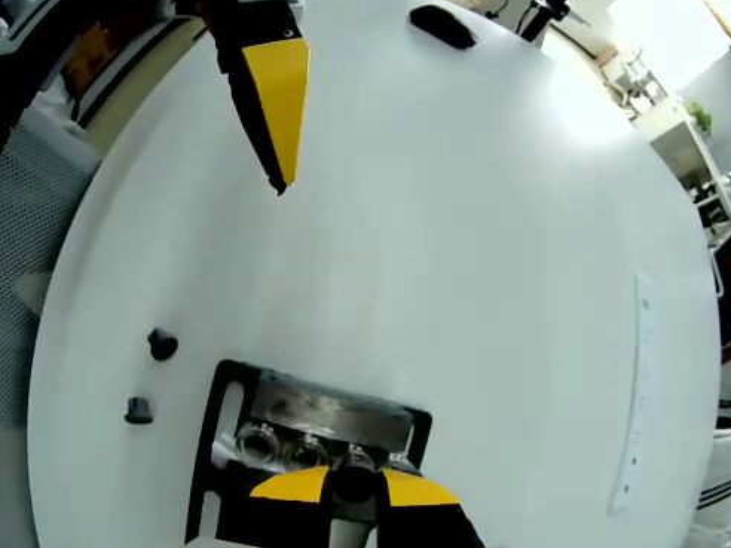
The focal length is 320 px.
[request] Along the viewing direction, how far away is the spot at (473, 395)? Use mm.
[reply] Estimated at 199 mm.
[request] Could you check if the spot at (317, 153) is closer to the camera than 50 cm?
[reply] yes
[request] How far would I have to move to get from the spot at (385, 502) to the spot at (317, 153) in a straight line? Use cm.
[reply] That's roughly 22.1 cm.
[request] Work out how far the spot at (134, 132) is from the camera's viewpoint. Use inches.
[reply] Approximately 7.8 in.
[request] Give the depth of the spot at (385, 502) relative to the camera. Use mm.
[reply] Looks like 72 mm.
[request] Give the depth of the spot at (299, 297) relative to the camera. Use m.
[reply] It's about 0.190 m away.
